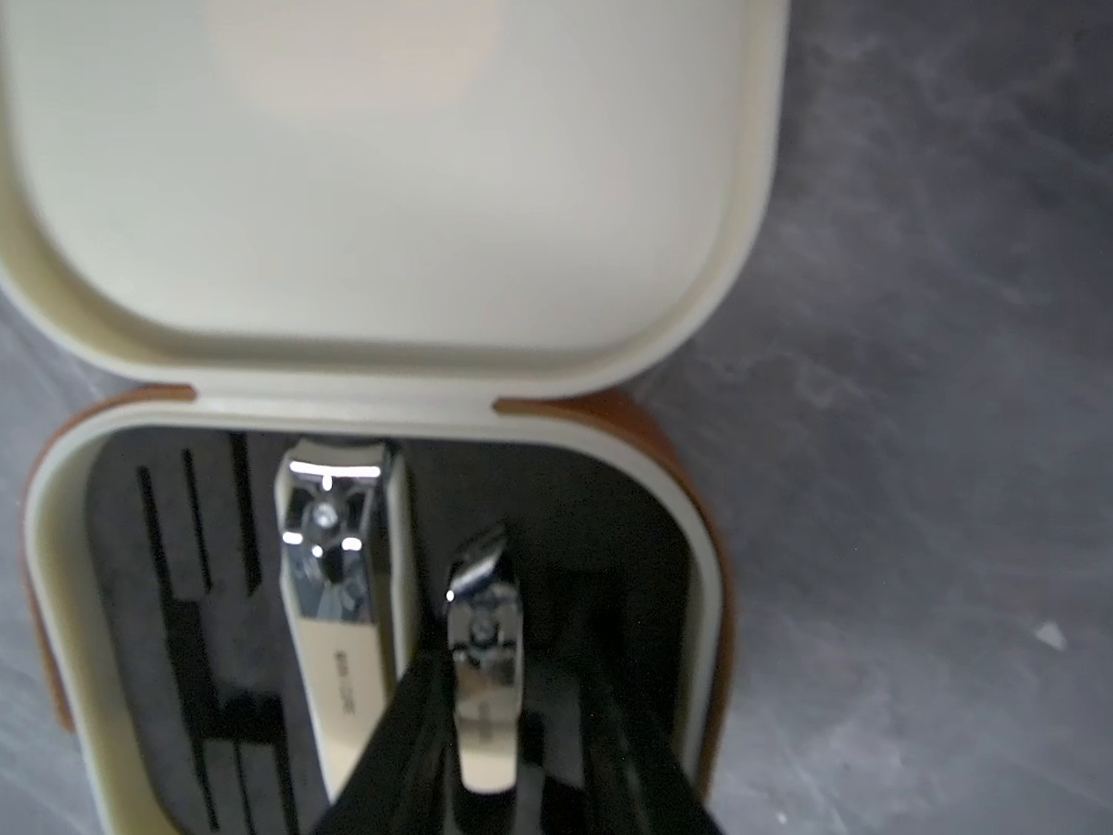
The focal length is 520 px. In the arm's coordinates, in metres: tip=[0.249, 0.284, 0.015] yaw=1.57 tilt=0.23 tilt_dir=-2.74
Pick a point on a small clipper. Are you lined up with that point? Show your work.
Small clipper: at (485, 654)
Going straight down, the gripper lands at: (494, 661)
Offset right in the picture ≈ 0.000 m
Offset up in the picture ≈ 0.009 m
Picture right, in the arm's axes = (cos(yaw), sin(yaw)) = (cos(1.57), sin(1.57)) = (0.001, 1.000)
Picture up, in the arm's axes = (-sin(yaw), cos(yaw)) = (-1.000, 0.001)
Move = offset right × picture right + offset up × picture up = 0.000 × (0.001, 1.000) + 0.009 × (-1.000, 0.001) = (-0.009, 0.000) m
Target = tip + move = (0.249, 0.284) + (-0.009, 0.000) = (0.240, 0.284) m
Distance to move = √((-0.009)² + 0.000²) = 0.009 m
Lined up (within 0.02 m)? 0.009 < 0.02, so yes
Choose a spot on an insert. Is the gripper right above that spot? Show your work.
Insert: at (188, 550)
Going straight down, the gripper lands at: (494, 661)
Offset right in the picture ≈ -0.050 m
Offset up in the picture ≈ 0.023 m
Picture right, in the arm's axes = (cos(yaw), sin(yaw)) = (cos(1.57), sin(1.57)) = (0.001, 1.000)
Picture up, in the arm's axes = (-sin(yaw), cos(yaw)) = (-1.000, 0.001)
Move = offset right × picture right + offset up × picture up = -0.050 × (0.001, 1.000) + 0.023 × (-1.000, 0.001) = (-0.023, -0.050) m
Target = tip + move = (0.249, 0.284) + (-0.023, -0.050) = (0.226, 0.234) m
Distance to move = √((-0.023)² + (-0.050)²) = 0.055 m
Lined up (within 0.02 m)? 0.055 ≥ 0.02, so no
